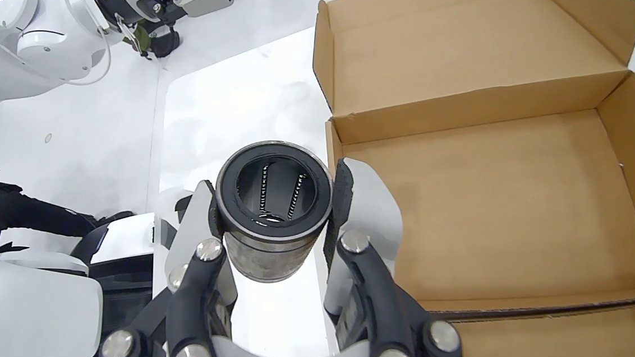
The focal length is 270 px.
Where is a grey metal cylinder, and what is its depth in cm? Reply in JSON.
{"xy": [274, 191], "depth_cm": 13.7}
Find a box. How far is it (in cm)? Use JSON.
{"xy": [488, 92], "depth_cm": 27.3}
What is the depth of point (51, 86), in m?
0.345
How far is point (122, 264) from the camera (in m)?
0.814
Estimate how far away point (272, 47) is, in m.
0.472
